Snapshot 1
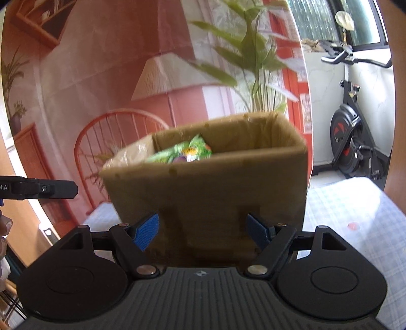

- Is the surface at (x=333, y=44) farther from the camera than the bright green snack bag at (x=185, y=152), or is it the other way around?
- The surface at (x=333, y=44)
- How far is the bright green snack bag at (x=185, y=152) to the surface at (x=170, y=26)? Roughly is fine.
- 43 cm
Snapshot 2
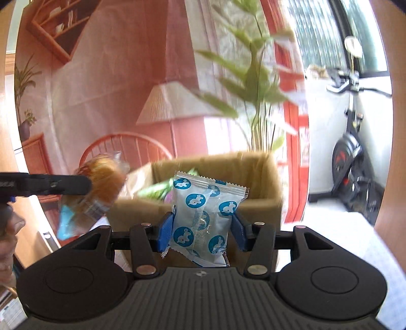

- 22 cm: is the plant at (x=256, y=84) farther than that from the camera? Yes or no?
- Yes
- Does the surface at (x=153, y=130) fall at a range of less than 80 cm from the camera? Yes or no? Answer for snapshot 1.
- Yes
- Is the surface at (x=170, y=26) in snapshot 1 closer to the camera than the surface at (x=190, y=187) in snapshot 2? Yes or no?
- No
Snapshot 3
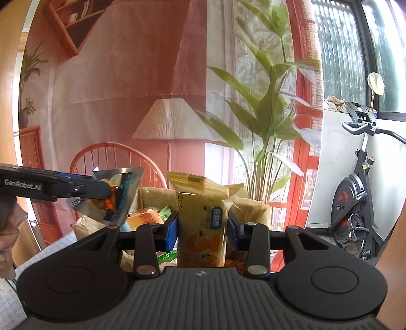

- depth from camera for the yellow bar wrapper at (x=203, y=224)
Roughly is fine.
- 12 cm
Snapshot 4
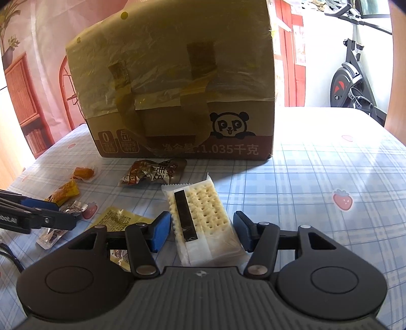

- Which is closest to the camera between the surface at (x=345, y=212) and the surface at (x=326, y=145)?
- The surface at (x=345, y=212)
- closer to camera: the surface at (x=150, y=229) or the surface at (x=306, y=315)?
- The surface at (x=306, y=315)
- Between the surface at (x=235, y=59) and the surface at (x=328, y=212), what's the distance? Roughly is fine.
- 18 cm
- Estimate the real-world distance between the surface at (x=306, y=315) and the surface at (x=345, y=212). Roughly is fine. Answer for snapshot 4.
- 16 cm
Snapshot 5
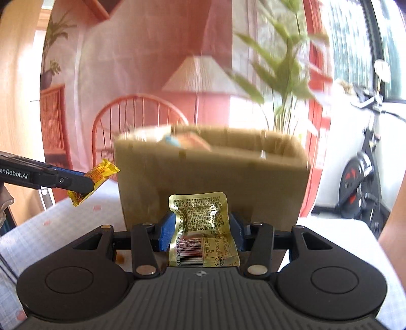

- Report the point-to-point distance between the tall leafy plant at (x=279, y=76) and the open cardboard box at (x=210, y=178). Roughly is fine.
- 50 cm
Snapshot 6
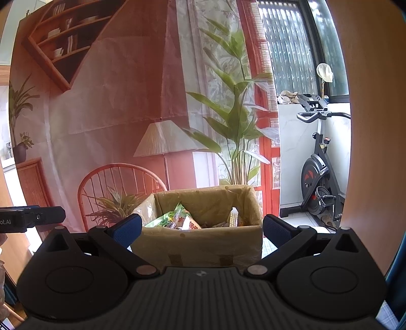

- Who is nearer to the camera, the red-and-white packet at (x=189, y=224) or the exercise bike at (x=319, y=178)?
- The red-and-white packet
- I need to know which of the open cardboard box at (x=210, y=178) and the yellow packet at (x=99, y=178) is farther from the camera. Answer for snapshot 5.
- The open cardboard box
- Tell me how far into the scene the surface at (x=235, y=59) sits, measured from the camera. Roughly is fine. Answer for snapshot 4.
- 17 cm
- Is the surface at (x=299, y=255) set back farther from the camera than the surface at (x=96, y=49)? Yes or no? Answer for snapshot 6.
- No
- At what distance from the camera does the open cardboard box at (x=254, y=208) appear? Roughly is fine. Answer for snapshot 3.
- 34 cm
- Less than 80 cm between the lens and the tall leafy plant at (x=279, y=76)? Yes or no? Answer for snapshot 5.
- Yes
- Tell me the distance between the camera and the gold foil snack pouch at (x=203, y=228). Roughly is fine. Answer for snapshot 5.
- 13 cm
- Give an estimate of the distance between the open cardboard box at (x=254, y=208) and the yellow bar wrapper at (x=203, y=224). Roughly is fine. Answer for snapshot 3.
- 25 cm
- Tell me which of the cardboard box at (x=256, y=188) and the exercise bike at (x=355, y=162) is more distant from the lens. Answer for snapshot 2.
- The exercise bike
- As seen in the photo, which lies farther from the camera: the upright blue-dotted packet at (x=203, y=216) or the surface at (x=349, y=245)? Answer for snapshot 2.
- The surface at (x=349, y=245)
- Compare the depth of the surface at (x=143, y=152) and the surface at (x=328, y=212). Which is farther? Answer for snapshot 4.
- The surface at (x=143, y=152)
